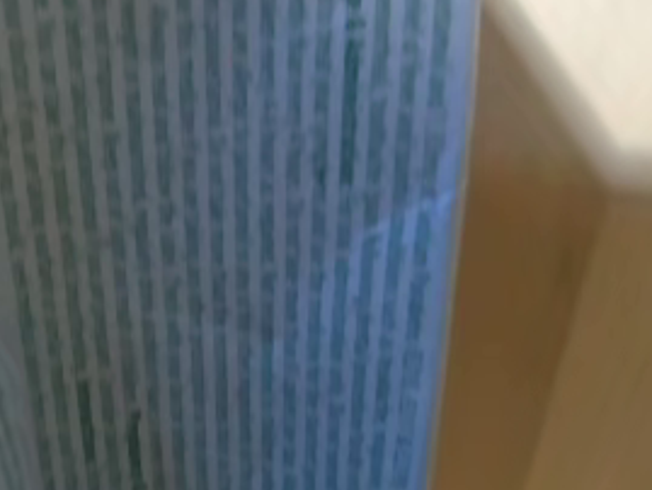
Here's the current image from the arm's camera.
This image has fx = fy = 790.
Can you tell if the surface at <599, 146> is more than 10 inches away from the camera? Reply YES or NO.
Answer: YES
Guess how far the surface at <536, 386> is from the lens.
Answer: 62.5 centimetres
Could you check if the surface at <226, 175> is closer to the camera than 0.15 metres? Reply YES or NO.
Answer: YES
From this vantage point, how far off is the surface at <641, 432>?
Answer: 61.4 centimetres
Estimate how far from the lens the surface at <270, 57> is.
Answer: 6.0 centimetres
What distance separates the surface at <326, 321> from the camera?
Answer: 6.4 centimetres
